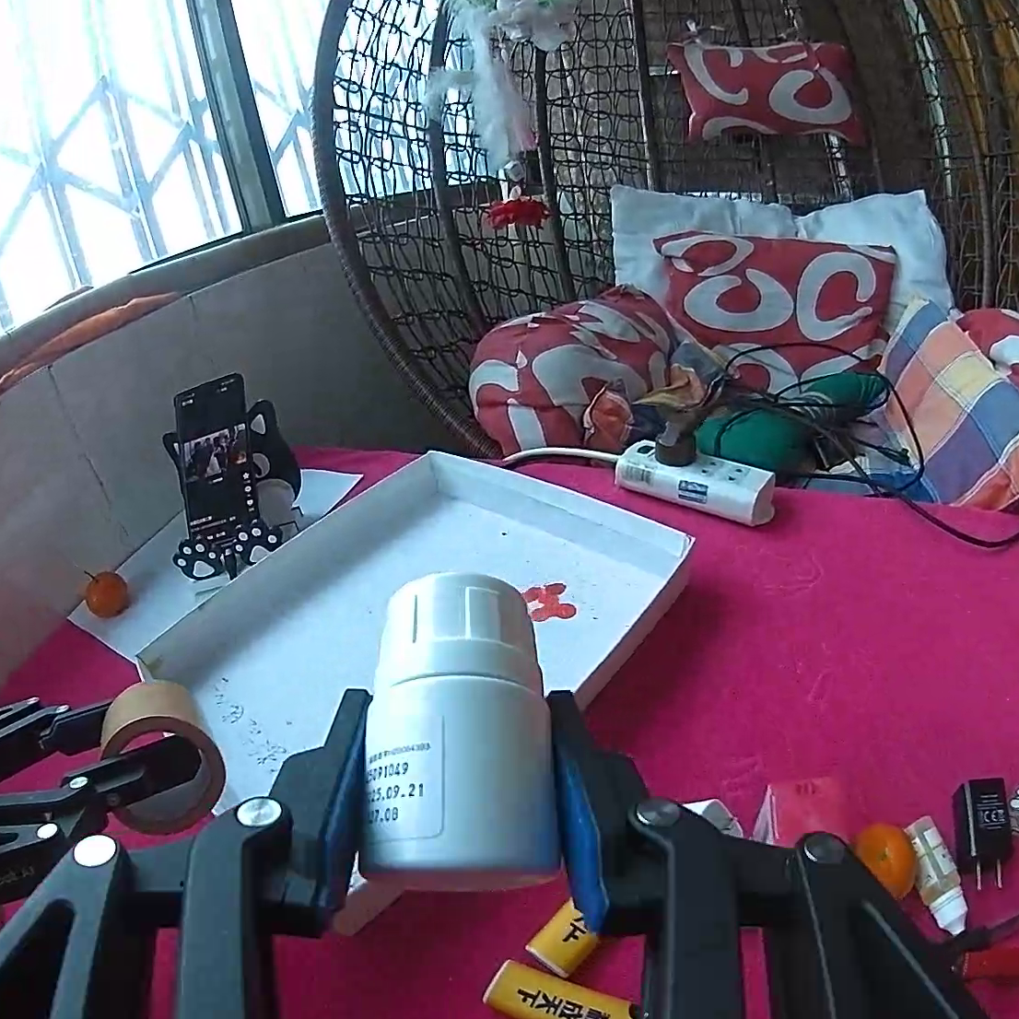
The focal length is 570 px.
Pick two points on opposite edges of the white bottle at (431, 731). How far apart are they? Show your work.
True size ≈ 3.2 cm
Opposite edges: (366, 731), (550, 731)
Apparent size = 550 - 366 = 184 px
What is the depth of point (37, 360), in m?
0.433
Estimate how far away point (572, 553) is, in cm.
40.6
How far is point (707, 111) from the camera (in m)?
0.635
